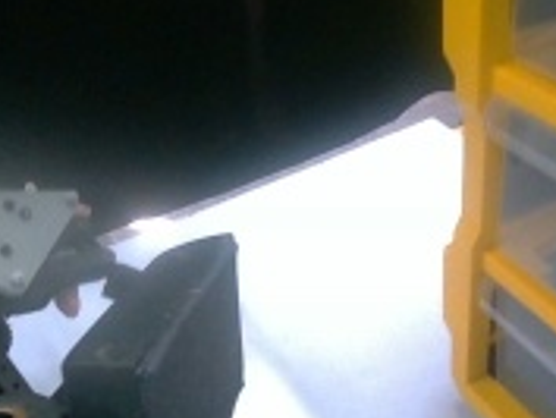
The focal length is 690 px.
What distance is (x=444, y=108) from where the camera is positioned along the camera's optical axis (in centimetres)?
66.2

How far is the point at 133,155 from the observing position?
575 millimetres

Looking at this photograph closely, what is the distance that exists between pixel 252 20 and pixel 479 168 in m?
0.320

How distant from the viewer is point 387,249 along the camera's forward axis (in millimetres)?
507

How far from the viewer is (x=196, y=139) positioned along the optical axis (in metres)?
0.588

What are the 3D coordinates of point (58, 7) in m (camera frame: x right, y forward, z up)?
(-0.147, 0.507, 0.137)

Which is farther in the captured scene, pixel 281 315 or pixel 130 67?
pixel 130 67

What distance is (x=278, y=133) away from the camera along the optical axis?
61.4 centimetres

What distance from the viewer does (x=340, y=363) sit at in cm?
42.8

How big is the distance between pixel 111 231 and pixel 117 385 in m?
0.539

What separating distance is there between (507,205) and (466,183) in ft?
0.072

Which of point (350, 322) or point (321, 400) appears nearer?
point (321, 400)

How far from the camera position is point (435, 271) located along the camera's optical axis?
1.571 feet

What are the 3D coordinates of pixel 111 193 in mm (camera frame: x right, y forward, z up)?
(-131, 584, 12)

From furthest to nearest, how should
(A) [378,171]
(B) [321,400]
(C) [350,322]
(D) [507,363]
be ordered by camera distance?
(A) [378,171] → (C) [350,322] → (B) [321,400] → (D) [507,363]

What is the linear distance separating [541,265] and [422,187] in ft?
0.923

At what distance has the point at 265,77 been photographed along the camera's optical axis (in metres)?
0.587

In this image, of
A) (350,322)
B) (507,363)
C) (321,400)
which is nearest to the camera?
(507,363)

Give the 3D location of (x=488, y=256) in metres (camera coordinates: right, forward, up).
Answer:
(0.100, 0.312, -0.022)

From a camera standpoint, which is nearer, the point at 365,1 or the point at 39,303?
the point at 39,303

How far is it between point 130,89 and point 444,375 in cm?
32.1

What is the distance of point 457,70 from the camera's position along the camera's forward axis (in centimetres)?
27.4

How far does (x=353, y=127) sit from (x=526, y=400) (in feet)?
1.139
